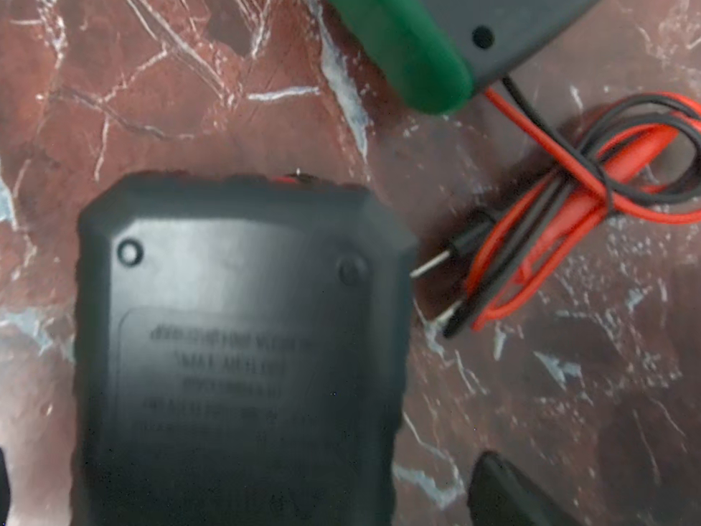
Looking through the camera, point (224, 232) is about 8.6 cm away.
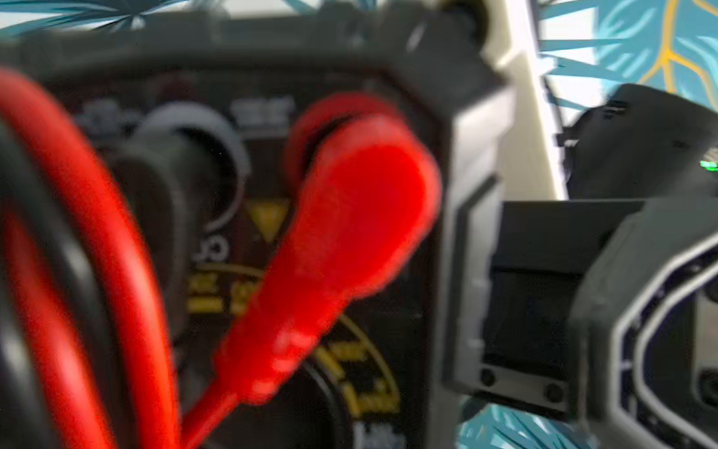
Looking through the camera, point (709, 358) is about 11.7 cm away.
